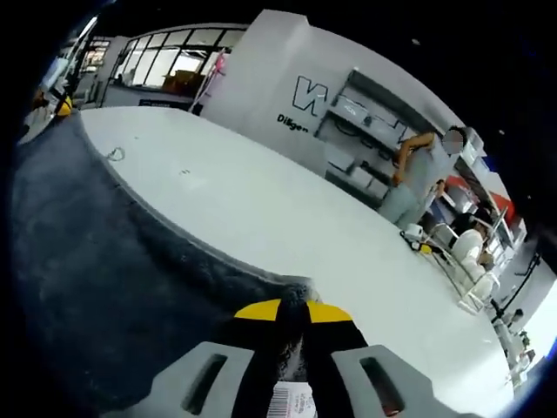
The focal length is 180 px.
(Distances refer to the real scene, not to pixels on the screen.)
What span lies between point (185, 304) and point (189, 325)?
17mm

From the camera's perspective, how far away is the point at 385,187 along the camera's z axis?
2.002 meters

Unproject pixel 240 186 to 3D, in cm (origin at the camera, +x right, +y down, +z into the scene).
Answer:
(-9.1, -5.9, 34.1)

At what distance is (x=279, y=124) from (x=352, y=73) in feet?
3.949

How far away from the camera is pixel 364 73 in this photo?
136.5 cm

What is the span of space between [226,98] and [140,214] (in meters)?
2.680

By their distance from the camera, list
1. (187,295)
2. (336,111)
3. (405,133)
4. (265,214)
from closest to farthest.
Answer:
(187,295)
(265,214)
(336,111)
(405,133)

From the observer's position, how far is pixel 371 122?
5.899 ft

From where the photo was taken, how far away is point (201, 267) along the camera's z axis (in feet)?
0.474

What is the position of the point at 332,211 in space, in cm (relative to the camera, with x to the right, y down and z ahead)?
(11.6, -1.7, 48.4)

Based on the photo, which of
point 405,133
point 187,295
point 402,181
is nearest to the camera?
point 187,295

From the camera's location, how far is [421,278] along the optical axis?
41.8 cm

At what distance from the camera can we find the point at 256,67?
1.905 meters

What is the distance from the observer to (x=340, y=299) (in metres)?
0.211

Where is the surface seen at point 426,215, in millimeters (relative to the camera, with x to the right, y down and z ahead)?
(1967, -31, 2116)

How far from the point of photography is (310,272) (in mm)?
230

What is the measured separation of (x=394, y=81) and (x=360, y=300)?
2.834 meters

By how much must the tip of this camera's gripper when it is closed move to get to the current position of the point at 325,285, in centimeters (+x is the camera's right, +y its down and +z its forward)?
(3.6, 3.1, 9.4)

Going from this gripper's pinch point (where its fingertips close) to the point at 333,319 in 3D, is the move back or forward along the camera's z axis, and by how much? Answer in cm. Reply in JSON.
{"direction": "back", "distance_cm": 4.0}

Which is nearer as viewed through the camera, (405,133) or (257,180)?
(257,180)

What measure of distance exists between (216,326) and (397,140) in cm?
238.2

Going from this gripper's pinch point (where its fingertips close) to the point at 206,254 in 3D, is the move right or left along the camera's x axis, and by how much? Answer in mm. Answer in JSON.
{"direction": "left", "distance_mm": 90}

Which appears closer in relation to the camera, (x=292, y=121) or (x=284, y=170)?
(x=284, y=170)

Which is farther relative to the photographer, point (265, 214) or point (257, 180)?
point (257, 180)

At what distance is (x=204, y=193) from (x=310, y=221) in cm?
20.2

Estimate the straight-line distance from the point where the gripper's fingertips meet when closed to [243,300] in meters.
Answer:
0.050

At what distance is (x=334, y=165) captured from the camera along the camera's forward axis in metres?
2.084
